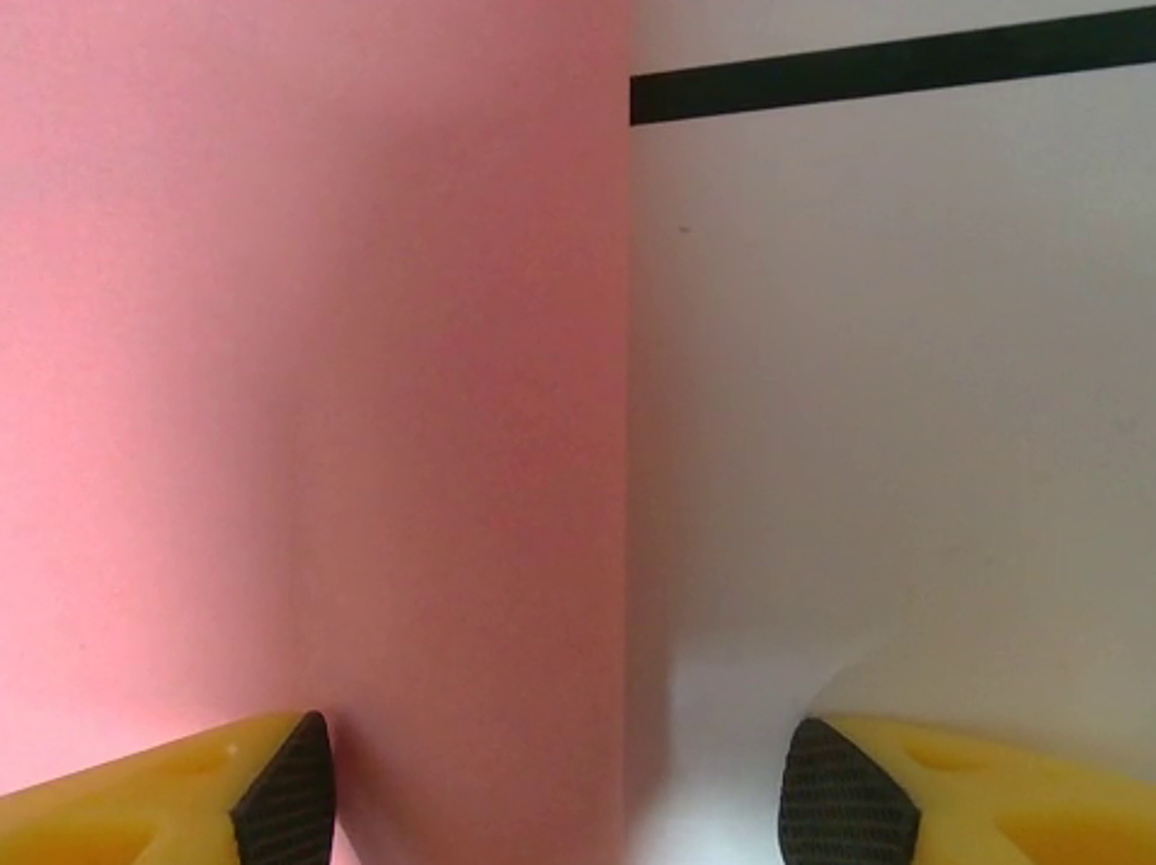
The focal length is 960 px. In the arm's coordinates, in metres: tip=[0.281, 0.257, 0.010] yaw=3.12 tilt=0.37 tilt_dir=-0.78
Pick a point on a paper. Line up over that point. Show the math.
Paper: pixel (260, 296)
Where the gripper would land: (571, 753)
Gap right in the image ≈ -0.029 m
Gap up in the image ≈ 0.044 m
Image right, in the arm's axes = (cos(yaw), sin(yaw)) = (cos(3.12), sin(3.12)) = (-1.000, 0.022)
Image up, in the arm's axes = (-sin(yaw), cos(yaw)) = (-0.022, -1.000)
Move = gap right * image right + gap up * image up = -0.029 * (-1.000, 0.022) + 0.044 * (-0.022, -1.000) = (0.028, -0.045) m
Target = tip + move = (0.281, 0.257) + (0.028, -0.045) = (0.309, 0.212) m
Length of the move = sqrt(0.028^2 + (-0.045)^2) = 0.053 m
Lined up before moving (within 0.02 m)? 0.053 >= 0.02, so no
